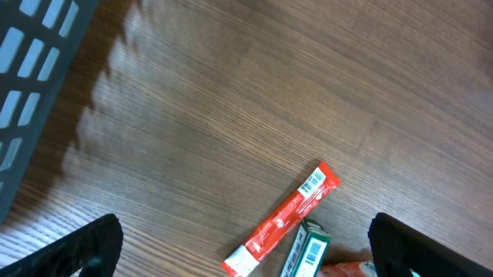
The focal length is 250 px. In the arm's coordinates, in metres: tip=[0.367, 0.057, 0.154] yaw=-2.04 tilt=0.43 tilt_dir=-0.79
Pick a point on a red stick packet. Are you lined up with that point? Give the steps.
Red stick packet: at (322, 181)
Spot straight below the gripper: (222, 163)
Gap right in the image ≈ 0.107 m
Gap up in the image ≈ -0.020 m
Image right, in the arm's axes = (cos(yaw), sin(yaw)) = (cos(-2.04), sin(-2.04)) = (-0.452, -0.892)
Image up, in the arm's axes = (-sin(yaw), cos(yaw)) = (0.892, -0.452)
Move = gap right × image right + gap up × image up = 0.107 × (-0.452, -0.892) + (-0.020) × (0.892, -0.452) = (-0.066, -0.086) m
Goal = tip + move = (0.367, 0.057) + (-0.066, -0.086) = (0.301, -0.029) m
Length of the move = √((-0.066)² + (-0.086)²) = 0.108 m
Lined up (within 0.02 m)? 0.108 ≥ 0.02, so no
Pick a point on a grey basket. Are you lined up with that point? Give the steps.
Grey basket: at (43, 24)
Spot straight below the gripper: (222, 163)
Gap right in the image ≈ -0.119 m
Gap up in the image ≈ 0.102 m
Image right, in the arm's axes = (cos(yaw), sin(yaw)) = (cos(-2.04), sin(-2.04)) = (-0.452, -0.892)
Image up, in the arm's axes = (-sin(yaw), cos(yaw)) = (0.892, -0.452)
Move = gap right × image right + gap up × image up = -0.119 × (-0.452, -0.892) + 0.102 × (0.892, -0.452) = (0.145, 0.060) m
Goal = tip + move = (0.367, 0.057) + (0.145, 0.060) = (0.512, 0.117) m
Length of the move = √(0.145² + 0.060²) = 0.157 m
Lined up (within 0.02 m)? 0.157 ≥ 0.02, so no
